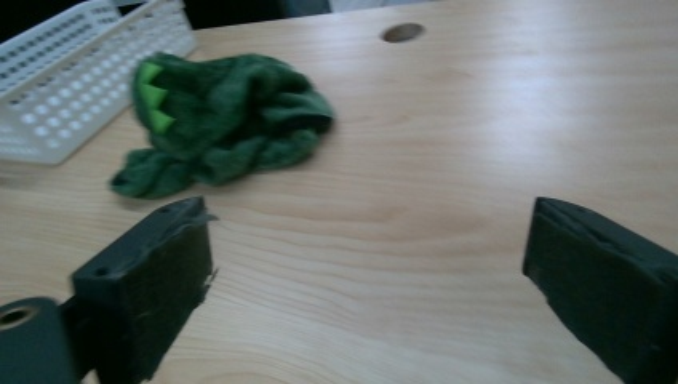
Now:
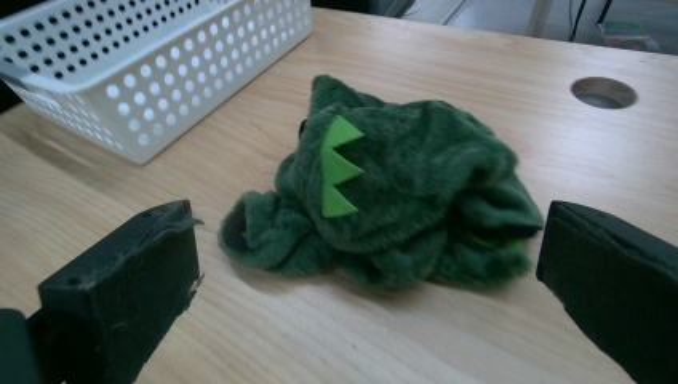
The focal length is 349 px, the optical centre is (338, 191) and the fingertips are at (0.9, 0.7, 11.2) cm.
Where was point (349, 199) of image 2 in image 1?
[169, 116]
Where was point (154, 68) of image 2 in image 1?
[49, 84]
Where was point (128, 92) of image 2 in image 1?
[29, 104]
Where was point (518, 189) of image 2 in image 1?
[307, 95]
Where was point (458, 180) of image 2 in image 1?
[241, 89]
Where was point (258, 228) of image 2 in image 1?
[131, 165]
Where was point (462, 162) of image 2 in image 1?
[242, 77]
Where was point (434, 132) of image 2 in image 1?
[236, 69]
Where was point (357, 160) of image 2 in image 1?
[166, 88]
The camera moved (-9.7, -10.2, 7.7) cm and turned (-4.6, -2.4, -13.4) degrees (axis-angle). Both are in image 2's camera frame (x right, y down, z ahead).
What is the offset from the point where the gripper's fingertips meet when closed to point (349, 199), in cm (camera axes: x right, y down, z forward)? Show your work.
In image 1: (169, 116)
Lens distortion: small
With the camera's turn undone = (169, 116) rotated by (4.6, 2.4, 13.4) degrees = (208, 52)
Shift in y = 52 - 199 = -147 px
Pixels from centre = 52 - 191 = -139 px
Depth = (focal length * move down - pixels from centre * move ahead) / shift = (349 * (-10.2) - (-139) * 7.7) / (-147) = (-3559.8 - (-1070.3)) / (-147) = -2489.5 / (-147) = 16.9 cm
Right of the camera = (x - centre x) * depth / focal length = (349 - 338) * 16.9 / 349 = 0.5 cm
Down from the camera = (y - centre y) * depth / focal length = (199 - 191) * 16.9 / 349 = 0.4 cm
From the fingertips = (right, down, depth) - fingertips = (0.5, 0.4, 16.9) - (0.9, 0.7, 11.2) = (-0.4, -0.3, 5.7) cm
Between the fingers? no
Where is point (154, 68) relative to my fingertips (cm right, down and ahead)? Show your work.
In image 1: (49, 84)
Lens distortion: small
With the camera's turn undone = (49, 84) rotated by (4.6, 2.4, 13.4) degrees = (99, -7)
Shift in y = -7 - 68 = -75 px
Pixels from centre = -7 - 191 = -198 px
Depth = (focal length * move down - pixels from centre * move ahead) / shift = (349 * (-10.2) - (-198) * 7.7) / (-75) = (-3559.8 - (-1524.6)) / (-75) = -2035.2 / (-75) = 27.1 cm
Right of the camera ~ -14.4 cm
Down from the camera ~ -9.7 cm
From the fingertips = (right, down, depth) - fingertips = (-14.4, -9.7, 27.1) - (0.9, 0.7, 11.2) = (-15.3, -10.4, 15.9) cm
Between the fingers? no
